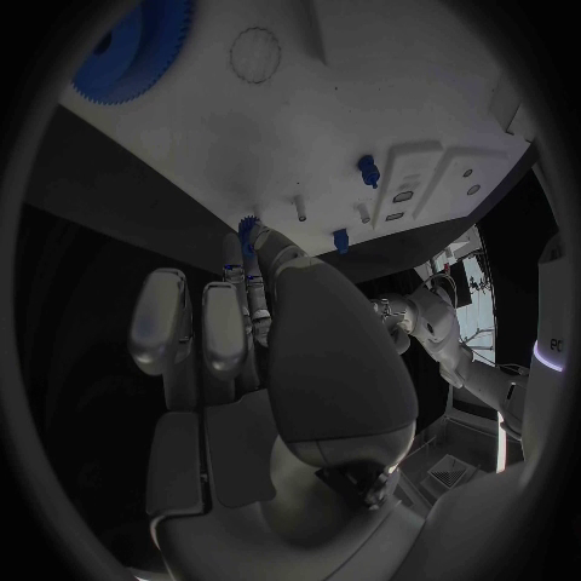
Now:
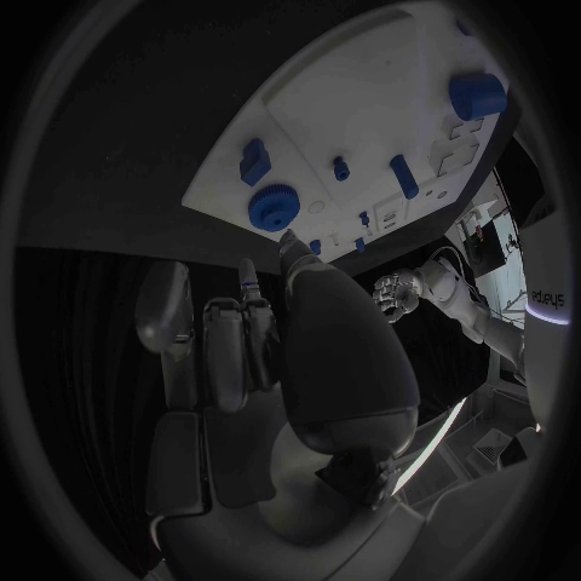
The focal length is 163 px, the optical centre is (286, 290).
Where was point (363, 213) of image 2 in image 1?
[368, 157]
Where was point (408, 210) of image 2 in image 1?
[429, 195]
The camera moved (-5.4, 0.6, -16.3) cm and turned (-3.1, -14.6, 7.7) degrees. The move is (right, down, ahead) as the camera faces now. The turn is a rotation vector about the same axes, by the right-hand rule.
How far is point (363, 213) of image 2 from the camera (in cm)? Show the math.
Match in image 1: (368, 157)
Lens distortion: too large to triangulate
Depth by eye ≈ 24.1 cm
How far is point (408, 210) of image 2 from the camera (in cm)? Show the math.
Match in image 1: (429, 195)
Lens distortion: too large to triangulate
Depth by eye ≈ 24.7 cm
